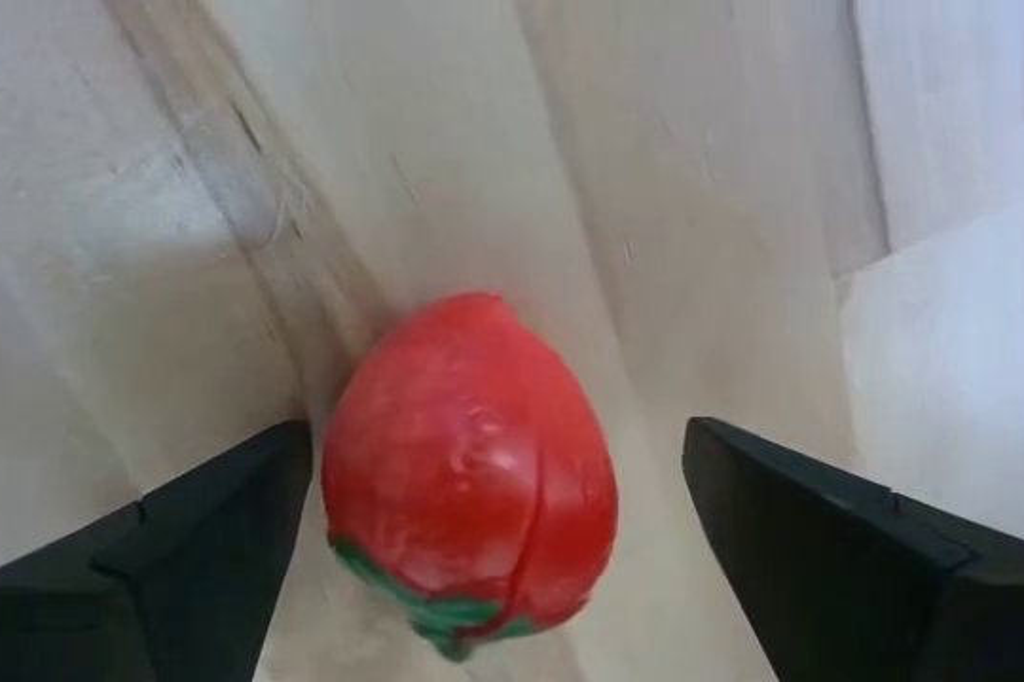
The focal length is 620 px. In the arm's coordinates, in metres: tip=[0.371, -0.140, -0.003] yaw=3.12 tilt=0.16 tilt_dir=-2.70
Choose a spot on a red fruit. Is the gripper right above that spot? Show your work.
Red fruit: at (471, 489)
Where the gripper would land: (513, 442)
Gap right in the picture ≈ -0.011 m
Gap up in the picture ≈ 0.007 m, ignoring height (the point only appears below the landing spot because of the viewpoint)
Picture right, in the arm's axes = (cos(yaw), sin(yaw)) = (cos(3.12), sin(3.12)) = (-1.000, 0.022)
Picture up, in the arm's axes = (-sin(yaw), cos(yaw)) = (-0.022, -1.000)
Move = gap right × picture right + gap up × picture up = -0.011 × (-1.000, 0.022) + 0.007 × (-0.022, -1.000) = (0.011, -0.007) m
Goal = tip + move = (0.371, -0.140) + (0.011, -0.007) = (0.382, -0.147) m
Length of the move = √(0.011² + (-0.007)²) = 0.013 m
Lined up (within 0.02 m)? 0.013 < 0.02, so yes
